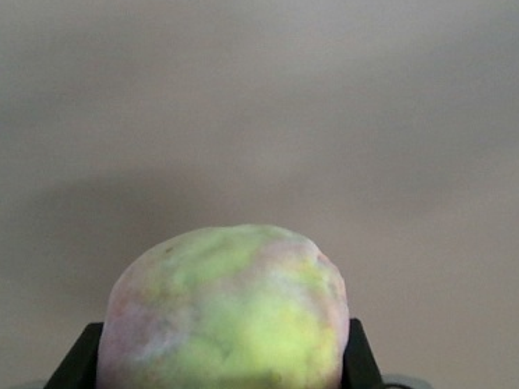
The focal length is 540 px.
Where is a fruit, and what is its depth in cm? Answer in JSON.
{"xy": [225, 328], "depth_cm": 12.5}
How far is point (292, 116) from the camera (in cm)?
26.2
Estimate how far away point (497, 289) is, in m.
0.306
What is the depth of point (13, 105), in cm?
24.7
